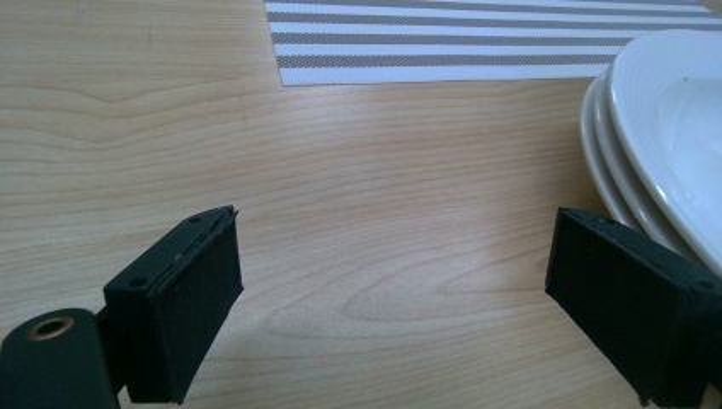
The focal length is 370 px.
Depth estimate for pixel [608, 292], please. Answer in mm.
75
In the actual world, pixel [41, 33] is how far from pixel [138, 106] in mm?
72
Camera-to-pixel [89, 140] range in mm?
156
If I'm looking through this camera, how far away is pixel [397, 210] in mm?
164
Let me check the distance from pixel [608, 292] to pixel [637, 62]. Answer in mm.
149
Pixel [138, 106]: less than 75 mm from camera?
no
